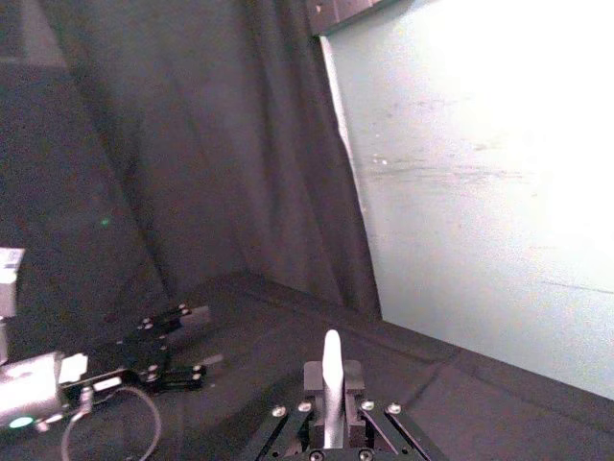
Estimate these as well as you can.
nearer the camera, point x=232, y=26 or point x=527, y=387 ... point x=527, y=387
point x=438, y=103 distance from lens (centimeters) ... 70.4
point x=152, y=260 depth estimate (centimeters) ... 81.9
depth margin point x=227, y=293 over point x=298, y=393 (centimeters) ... 33.9
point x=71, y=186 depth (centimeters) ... 71.3
